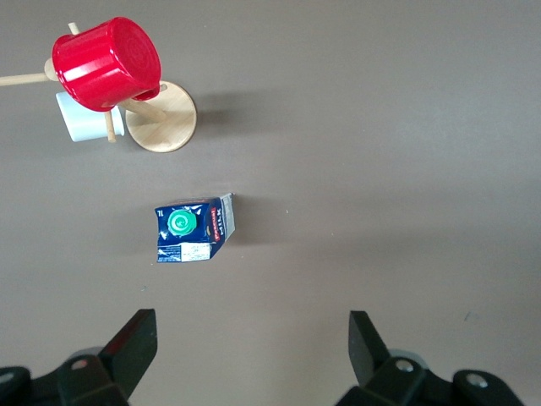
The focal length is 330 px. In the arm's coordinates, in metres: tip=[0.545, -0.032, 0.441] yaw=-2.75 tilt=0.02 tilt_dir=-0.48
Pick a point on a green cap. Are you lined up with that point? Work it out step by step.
Green cap: pixel (183, 220)
Spot straight below the gripper: (271, 222)
Error right in the image ≈ -0.105 m
Error up in the image ≈ 0.029 m
Image right, in the arm's axes = (cos(yaw), sin(yaw)) = (cos(-2.75), sin(-2.75)) = (-0.924, -0.382)
Image up, in the arm's axes = (-sin(yaw), cos(yaw)) = (0.382, -0.924)
Move = error right · image right + error up · image up = -0.105 · (-0.924, -0.382) + 0.029 · (0.382, -0.924) = (0.108, 0.013) m
Target = tip + move = (0.545, -0.032) + (0.108, 0.013) = (0.653, -0.019) m
Distance to move = √(0.108² + 0.013²) = 0.109 m
Lined up (within 0.02 m)? 0.109 ≥ 0.02, so no
